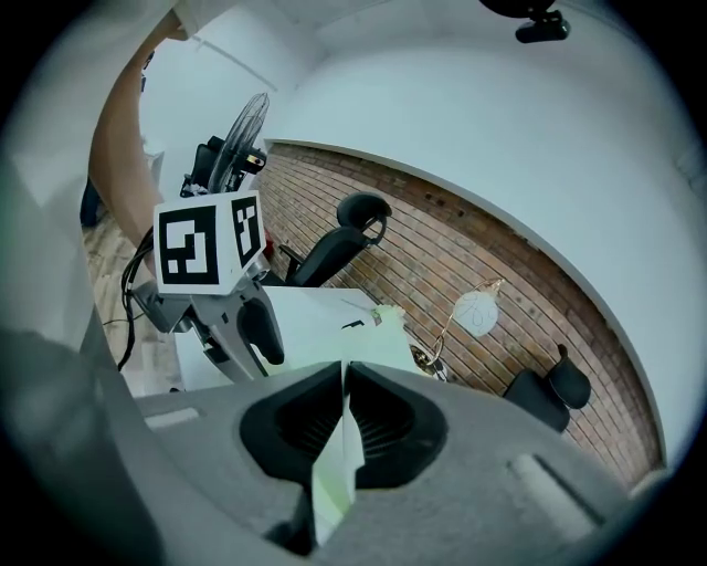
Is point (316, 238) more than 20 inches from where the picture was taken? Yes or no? Yes.
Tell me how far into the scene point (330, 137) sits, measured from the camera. ~40.6 inches.
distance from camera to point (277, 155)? ~65.2 inches.
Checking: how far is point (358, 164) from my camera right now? ~40.6 inches.
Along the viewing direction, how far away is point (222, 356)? ~4.7 inches.
